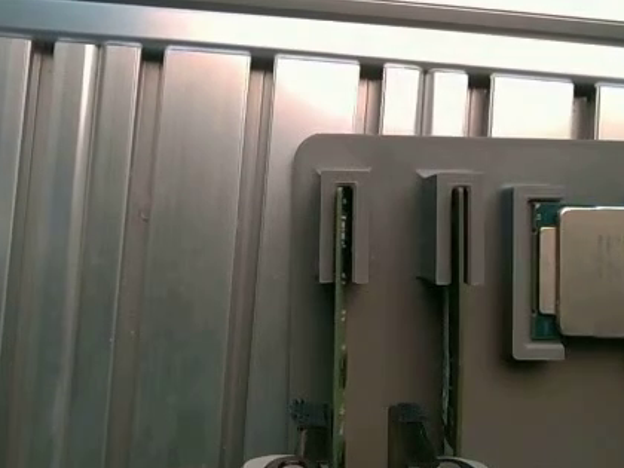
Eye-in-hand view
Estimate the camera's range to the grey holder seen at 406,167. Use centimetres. I'd say 20.5 centimetres.
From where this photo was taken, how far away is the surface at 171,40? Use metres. I'd estimate 0.210 metres.
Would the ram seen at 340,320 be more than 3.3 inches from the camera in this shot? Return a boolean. true
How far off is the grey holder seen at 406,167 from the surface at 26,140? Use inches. They're about 5.4 inches apart.
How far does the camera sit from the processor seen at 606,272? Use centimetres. Maybe 19.0 centimetres.
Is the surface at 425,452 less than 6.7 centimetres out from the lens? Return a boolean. false
